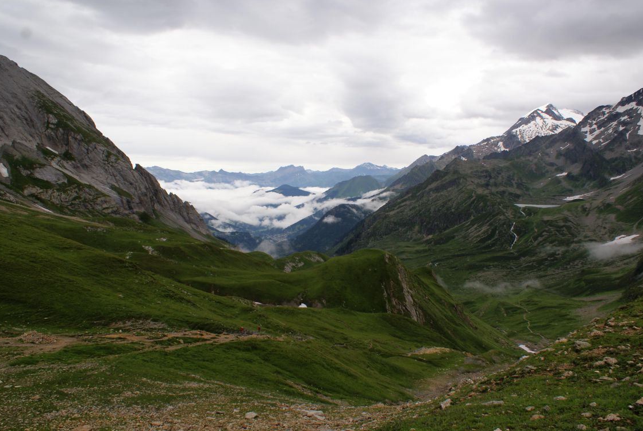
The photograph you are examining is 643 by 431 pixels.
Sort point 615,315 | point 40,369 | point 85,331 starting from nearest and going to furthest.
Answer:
point 40,369 < point 615,315 < point 85,331

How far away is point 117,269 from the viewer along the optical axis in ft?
218

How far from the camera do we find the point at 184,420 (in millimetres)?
24970

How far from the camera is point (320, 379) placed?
154ft

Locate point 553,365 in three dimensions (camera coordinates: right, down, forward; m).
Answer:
(17.74, 11.47, 28.63)

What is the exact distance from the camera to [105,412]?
80.6 ft

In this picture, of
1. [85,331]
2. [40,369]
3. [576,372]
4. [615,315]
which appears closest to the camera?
[576,372]

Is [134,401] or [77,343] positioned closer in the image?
[134,401]

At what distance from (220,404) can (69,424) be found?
10882 millimetres

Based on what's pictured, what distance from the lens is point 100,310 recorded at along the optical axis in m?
49.6

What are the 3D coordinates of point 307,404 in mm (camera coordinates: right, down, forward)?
(-1375, 18110, 35670)

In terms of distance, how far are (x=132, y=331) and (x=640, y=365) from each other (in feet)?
164

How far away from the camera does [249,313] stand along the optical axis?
70.4m

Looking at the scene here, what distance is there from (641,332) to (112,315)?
5592 cm

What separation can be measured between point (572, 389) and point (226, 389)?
27561 mm

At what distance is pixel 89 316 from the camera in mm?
48029

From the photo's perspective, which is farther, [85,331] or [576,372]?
[85,331]

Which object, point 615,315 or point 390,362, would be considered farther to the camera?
point 390,362

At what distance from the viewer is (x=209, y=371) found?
38688 millimetres

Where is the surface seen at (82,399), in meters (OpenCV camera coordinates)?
(-16.86, 12.95, 26.30)

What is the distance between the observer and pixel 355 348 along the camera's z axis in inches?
2962

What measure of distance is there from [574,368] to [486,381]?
7.18m

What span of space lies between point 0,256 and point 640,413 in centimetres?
7200
